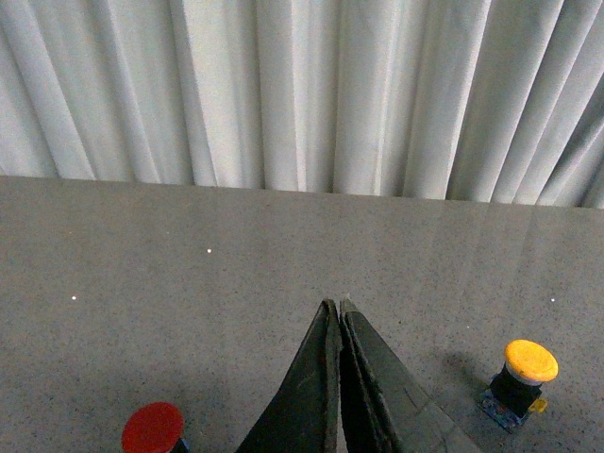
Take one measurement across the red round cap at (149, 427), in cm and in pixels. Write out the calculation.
Real size ~ 3.6 cm
Edge pixels: (125, 427), (183, 427)
Apparent size = 183 - 125 = 58 px
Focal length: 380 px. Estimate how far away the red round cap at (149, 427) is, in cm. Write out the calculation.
Depth = focal length * real size / apparent size = 380 * 3.6 / 58 = 23.6 cm
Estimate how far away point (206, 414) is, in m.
0.326
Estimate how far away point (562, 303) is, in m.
0.459
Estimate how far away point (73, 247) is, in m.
0.550
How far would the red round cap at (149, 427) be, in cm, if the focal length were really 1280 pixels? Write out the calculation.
Depth = focal length * real size / apparent size = 1280 * 3.6 / 58 = 79.4 cm
